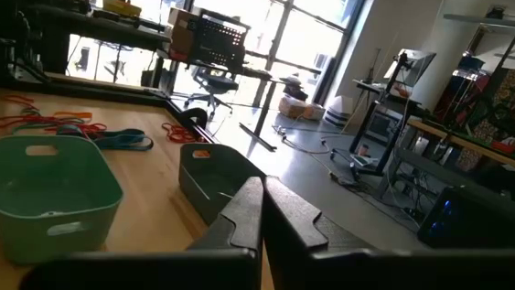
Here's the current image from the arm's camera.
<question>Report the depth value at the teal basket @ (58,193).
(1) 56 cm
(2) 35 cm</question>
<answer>2</answer>
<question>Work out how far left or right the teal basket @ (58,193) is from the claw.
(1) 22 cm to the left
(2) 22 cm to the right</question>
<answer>1</answer>
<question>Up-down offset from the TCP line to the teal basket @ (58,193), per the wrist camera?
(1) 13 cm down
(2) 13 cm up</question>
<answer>1</answer>
